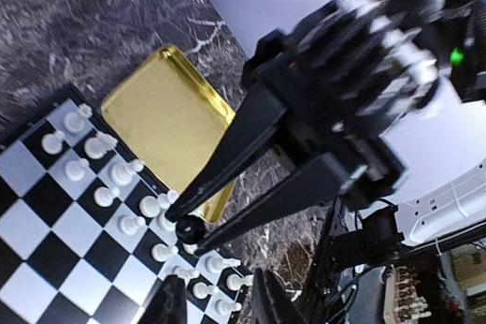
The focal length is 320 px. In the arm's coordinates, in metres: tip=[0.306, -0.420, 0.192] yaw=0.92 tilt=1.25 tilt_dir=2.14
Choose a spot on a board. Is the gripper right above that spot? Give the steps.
Board: at (26, 259)
Where the gripper would land: (57, 298)
Offset right in the picture ≈ -0.026 m
Offset up in the picture ≈ 0.021 m
Picture right, in the arm's axes = (cos(yaw), sin(yaw)) = (cos(0.92), sin(0.92)) = (0.606, 0.796)
Picture up, in the arm's axes = (-sin(yaw), cos(yaw)) = (-0.796, 0.606)
Move = offset right × picture right + offset up × picture up = -0.026 × (0.606, 0.796) + 0.021 × (-0.796, 0.606) = (-0.032, -0.008) m
Target = tip + move = (0.306, -0.420) + (-0.032, -0.008) = (0.274, -0.428) m
Length of the move = √((-0.032)² + (-0.008)²) = 0.033 m
Lined up (within 0.02 m)? 0.033 ≥ 0.02, so no
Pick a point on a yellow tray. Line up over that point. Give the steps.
Yellow tray: at (167, 113)
Where the gripper would land: (57, 298)
Offset right in the picture ≈ 0.088 m
Offset up in the picture ≈ 0.220 m
Picture right, in the arm's axes = (cos(yaw), sin(yaw)) = (cos(0.92), sin(0.92)) = (0.606, 0.796)
Picture up, in the arm's axes = (-sin(yaw), cos(yaw)) = (-0.796, 0.606)
Move = offset right × picture right + offset up × picture up = 0.088 × (0.606, 0.796) + 0.220 × (-0.796, 0.606) = (-0.122, 0.203) m
Target = tip + move = (0.306, -0.420) + (-0.122, 0.203) = (0.184, -0.217) m
Length of the move = √((-0.122)² + 0.203²) = 0.237 m
Lined up before moving (within 0.02 m)? 0.237 ≥ 0.02, so no
